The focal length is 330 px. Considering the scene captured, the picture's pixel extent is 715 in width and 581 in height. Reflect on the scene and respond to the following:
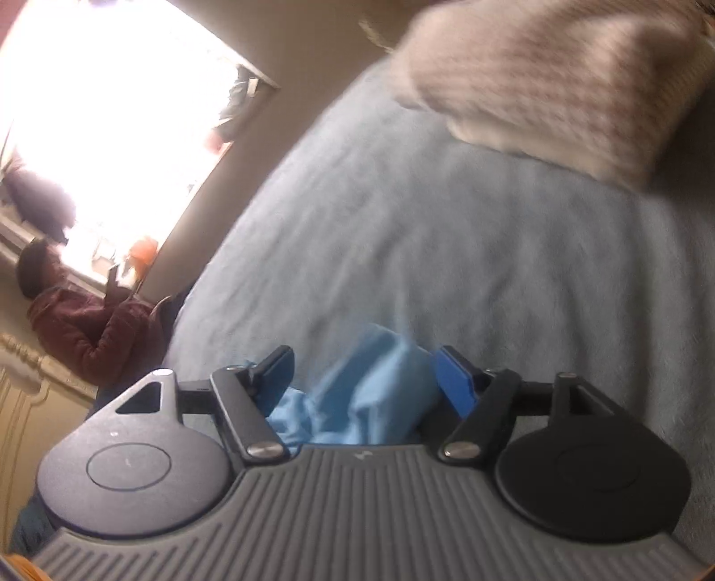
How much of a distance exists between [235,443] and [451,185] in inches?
12.01

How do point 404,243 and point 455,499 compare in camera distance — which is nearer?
point 455,499

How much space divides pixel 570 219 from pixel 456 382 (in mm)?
153

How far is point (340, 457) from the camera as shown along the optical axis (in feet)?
0.199

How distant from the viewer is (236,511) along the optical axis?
0.044 metres

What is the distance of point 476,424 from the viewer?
6.9 cm

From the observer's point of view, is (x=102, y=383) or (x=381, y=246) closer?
(x=381, y=246)

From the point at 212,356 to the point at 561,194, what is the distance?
58.5 cm

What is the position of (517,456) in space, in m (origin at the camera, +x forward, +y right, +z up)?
(0.055, 0.030, -0.032)

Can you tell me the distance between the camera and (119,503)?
3.8 centimetres

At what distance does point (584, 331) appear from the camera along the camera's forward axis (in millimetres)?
153

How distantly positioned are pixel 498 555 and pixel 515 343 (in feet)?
0.537

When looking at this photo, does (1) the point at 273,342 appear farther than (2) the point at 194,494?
Yes

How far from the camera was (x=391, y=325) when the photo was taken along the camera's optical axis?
0.272 metres

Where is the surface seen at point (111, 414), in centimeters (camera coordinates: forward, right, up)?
(6.1, -6.2, -2.9)

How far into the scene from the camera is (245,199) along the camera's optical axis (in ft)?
5.122

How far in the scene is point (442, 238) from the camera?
27.8 cm

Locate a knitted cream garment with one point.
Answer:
[550, 76]

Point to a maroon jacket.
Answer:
(94, 331)

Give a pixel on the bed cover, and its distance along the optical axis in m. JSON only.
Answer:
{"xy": [447, 246], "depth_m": 0.269}
